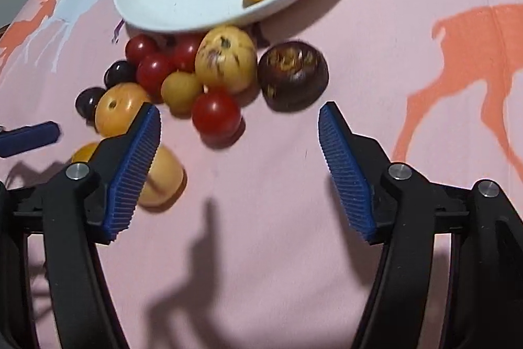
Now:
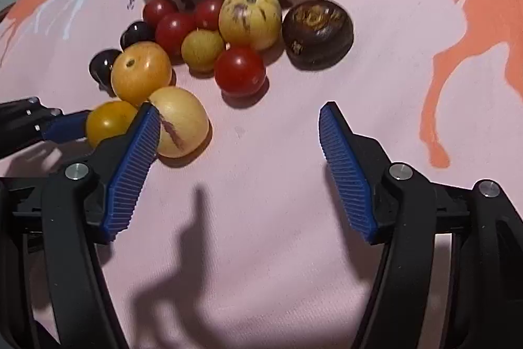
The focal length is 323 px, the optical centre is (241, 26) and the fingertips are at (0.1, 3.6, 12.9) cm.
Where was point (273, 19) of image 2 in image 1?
[247, 64]
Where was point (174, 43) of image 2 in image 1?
[154, 84]
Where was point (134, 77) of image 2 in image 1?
[116, 119]
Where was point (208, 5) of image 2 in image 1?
[186, 46]
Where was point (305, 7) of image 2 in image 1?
[280, 49]
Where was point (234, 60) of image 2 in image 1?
[209, 105]
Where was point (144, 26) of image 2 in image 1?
[126, 65]
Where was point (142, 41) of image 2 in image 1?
[123, 82]
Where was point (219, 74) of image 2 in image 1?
[196, 118]
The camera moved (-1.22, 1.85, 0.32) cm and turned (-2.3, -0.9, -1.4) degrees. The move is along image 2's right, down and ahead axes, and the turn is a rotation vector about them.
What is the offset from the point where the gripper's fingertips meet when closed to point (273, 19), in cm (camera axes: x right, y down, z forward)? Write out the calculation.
Same point in image 1: (247, 64)
Lens distortion: small
With the camera's turn undone = (247, 64) rotated by (2.3, 0.9, 1.4) degrees = (251, 51)
Shift in y = 51 - 19 = 32 px
Pixels from centre = 51 - 26 = 25 px
Depth = (focal length × move down - pixels from centre × move ahead) / shift = (323 × 1.85 - 25 × 0.32) / 32 = (597.55 - 8) / 32 = 589.55 / 32 = 18.4 cm
Right of the camera = (x - centre x) × depth / focal length = (273 - 241) × 18.4 / 323 = 1.8 cm
Down from the camera = (y - centre y) × depth / focal length = (19 - 26) × 18.4 / 323 = -0.4 cm
Offset = (right, down, depth) - fingertips = (1.8, -0.4, 18.4) - (0.1, 3.6, 12.9) = (1.7, -4.0, 5.5) cm
Would closing now pinch that exact spot? no
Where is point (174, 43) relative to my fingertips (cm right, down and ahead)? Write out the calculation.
Same point in image 1: (154, 84)
Lens distortion: too large to triangulate
Depth by eye ≈ 21.7 cm
Right of the camera = (x - centre x) × depth / focal length = (174 - 241) × 21.7 / 323 = -4.5 cm
Down from the camera = (y - centre y) × depth / focal length = (43 - 26) × 21.7 / 323 = 1.1 cm
Offset = (right, down, depth) - fingertips = (-4.5, 1.1, 21.7) - (0.1, 3.6, 12.9) = (-4.6, -2.5, 8.8) cm
Would closing now pinch that exact spot? no
